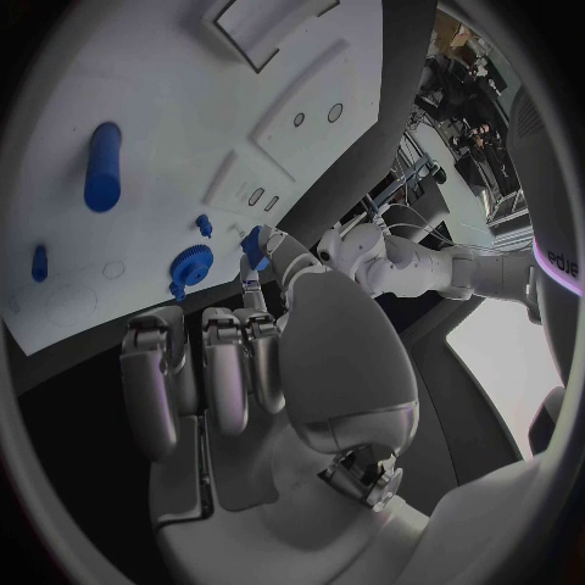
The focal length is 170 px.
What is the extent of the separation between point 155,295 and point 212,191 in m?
0.154

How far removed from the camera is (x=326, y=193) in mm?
332

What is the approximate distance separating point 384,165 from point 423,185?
3.994 feet

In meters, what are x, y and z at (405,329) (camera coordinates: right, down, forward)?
(2.262, 0.572, 2.659)

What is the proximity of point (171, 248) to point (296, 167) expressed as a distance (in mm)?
169

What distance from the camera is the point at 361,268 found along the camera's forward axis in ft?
0.862

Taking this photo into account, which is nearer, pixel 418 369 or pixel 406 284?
pixel 406 284

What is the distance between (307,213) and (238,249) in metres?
0.183

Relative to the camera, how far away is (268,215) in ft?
0.774

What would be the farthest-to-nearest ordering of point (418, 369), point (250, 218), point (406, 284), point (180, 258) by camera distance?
1. point (418, 369)
2. point (406, 284)
3. point (250, 218)
4. point (180, 258)

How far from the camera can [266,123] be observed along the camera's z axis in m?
0.111

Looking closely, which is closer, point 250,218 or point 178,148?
point 178,148

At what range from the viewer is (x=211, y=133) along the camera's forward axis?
0.301ft

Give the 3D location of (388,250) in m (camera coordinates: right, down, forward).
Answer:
(0.203, -0.069, 0.292)

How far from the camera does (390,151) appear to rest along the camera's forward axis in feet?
1.104

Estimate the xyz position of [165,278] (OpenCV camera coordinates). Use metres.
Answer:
(-0.163, -0.015, 0.181)

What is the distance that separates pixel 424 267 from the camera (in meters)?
0.259

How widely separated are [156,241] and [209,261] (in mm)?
84

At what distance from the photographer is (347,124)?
164 mm

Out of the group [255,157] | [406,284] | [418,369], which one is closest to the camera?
[255,157]

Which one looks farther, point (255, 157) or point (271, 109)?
point (255, 157)

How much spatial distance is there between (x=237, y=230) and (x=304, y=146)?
5.06 inches

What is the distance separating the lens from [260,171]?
156mm
